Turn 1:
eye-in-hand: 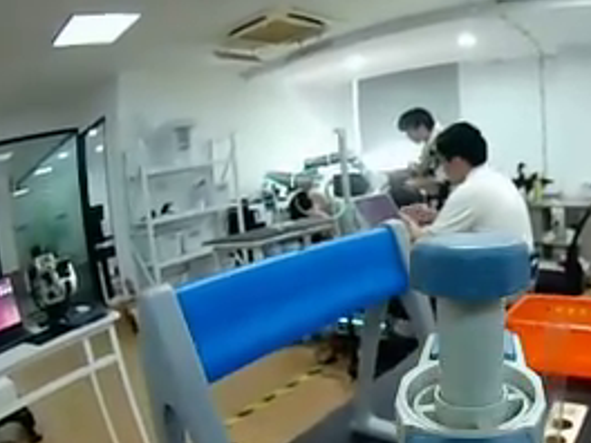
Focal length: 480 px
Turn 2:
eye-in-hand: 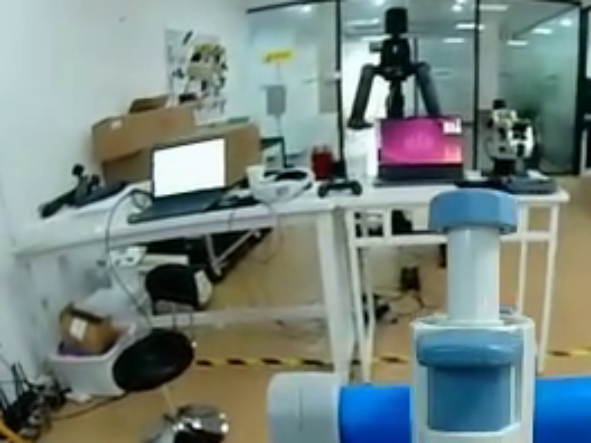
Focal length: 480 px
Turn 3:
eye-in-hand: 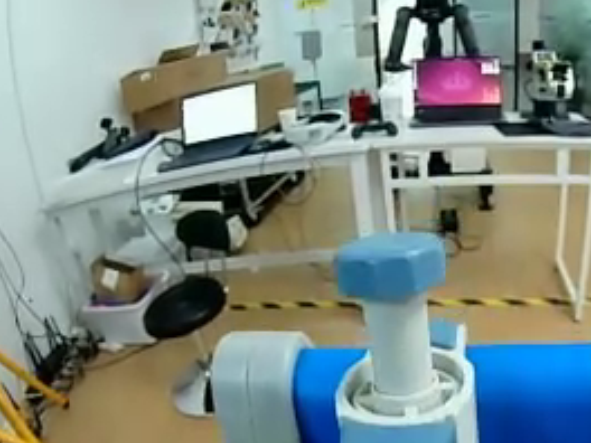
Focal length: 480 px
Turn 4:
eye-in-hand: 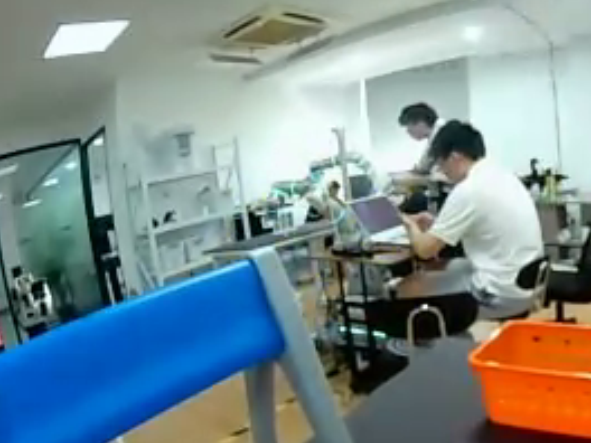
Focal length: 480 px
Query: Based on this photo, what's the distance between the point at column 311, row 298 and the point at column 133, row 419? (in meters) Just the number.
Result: 4.27
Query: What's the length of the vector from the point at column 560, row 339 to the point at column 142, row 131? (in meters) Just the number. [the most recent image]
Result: 4.90
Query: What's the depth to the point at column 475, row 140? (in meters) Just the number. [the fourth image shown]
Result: 2.02
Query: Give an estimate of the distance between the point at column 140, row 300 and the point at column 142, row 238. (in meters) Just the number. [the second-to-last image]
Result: 0.71
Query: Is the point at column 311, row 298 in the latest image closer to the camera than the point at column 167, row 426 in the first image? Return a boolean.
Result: false
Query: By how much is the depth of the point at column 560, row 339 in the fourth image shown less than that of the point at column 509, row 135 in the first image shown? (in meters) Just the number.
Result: 4.67
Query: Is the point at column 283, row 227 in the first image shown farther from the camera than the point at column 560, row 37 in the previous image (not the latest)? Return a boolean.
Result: false
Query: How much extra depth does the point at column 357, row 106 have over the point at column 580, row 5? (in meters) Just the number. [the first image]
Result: 3.72
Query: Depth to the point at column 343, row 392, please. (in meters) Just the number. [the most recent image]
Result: 2.39
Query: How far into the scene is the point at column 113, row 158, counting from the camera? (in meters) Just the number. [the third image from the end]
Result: 2.93
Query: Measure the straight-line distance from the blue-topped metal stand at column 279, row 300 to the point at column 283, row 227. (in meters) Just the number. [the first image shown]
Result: 3.54
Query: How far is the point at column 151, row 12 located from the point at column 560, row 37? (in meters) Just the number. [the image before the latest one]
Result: 4.24
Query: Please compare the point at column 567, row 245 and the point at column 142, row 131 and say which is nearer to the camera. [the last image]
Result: point at column 567, row 245
